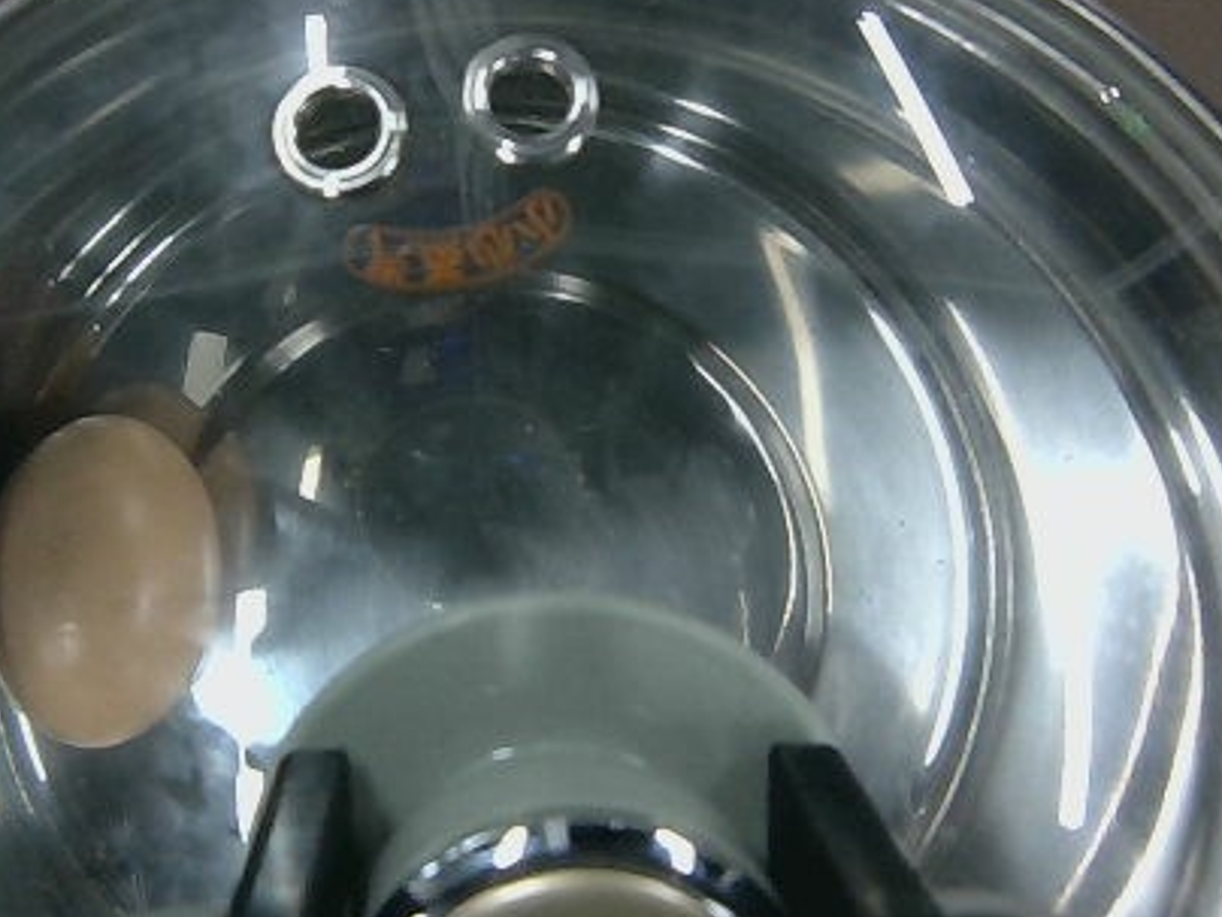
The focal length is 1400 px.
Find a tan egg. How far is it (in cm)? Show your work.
Position in the image: (104, 558)
Endpoints: (102, 419), (102, 746)
Apparent span = 746 - 419 = 327 px
True span: about 5.7 cm
Distance = focal length * true span / apparent span = 1400 * 5.7 / 327 = 24.4 cm
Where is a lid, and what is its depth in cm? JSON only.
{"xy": [676, 228], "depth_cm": 24.6}
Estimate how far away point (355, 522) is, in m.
0.266
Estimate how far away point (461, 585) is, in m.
0.270
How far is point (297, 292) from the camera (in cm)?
25.0
